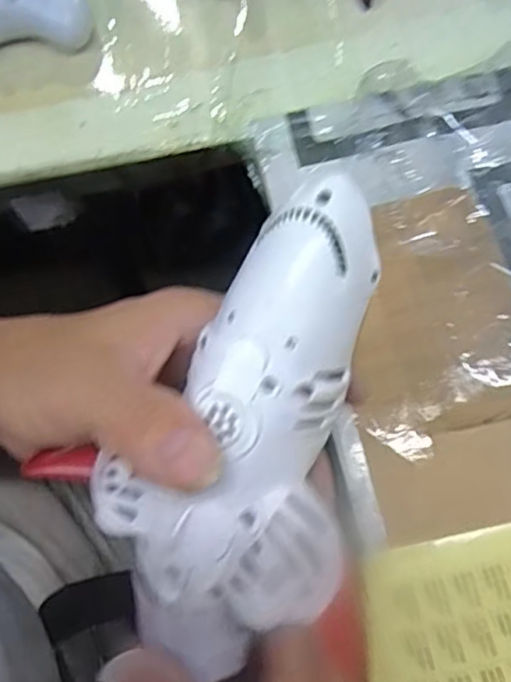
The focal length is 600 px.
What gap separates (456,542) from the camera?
31.7 cm

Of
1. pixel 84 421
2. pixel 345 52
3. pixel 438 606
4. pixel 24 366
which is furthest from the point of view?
pixel 345 52

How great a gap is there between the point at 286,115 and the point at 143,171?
111 mm

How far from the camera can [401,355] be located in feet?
1.146

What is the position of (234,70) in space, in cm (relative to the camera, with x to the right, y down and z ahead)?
(-1.5, -19.1, 40.3)

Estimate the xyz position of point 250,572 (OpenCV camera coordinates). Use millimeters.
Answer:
(-2, 72, 205)

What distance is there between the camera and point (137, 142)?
0.382 meters

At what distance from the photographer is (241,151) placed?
391 millimetres

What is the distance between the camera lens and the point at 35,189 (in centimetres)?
41.5

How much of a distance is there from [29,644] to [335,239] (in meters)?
0.274

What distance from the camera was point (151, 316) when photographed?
0.800 ft

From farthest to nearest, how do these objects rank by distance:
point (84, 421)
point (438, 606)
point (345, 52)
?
point (345, 52)
point (438, 606)
point (84, 421)

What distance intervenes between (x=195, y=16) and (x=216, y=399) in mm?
338

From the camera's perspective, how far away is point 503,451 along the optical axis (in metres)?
0.328

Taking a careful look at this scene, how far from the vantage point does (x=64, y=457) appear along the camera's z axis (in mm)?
240

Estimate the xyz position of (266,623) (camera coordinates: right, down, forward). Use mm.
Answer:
(4, 88, 207)

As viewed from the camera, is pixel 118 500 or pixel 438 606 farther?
pixel 438 606

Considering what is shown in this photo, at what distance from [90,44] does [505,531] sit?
405 millimetres

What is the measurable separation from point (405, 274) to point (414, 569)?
0.508ft

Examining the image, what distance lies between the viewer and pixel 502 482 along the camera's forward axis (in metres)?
0.325

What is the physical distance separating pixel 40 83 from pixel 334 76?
0.207 metres

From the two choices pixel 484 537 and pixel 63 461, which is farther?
pixel 484 537
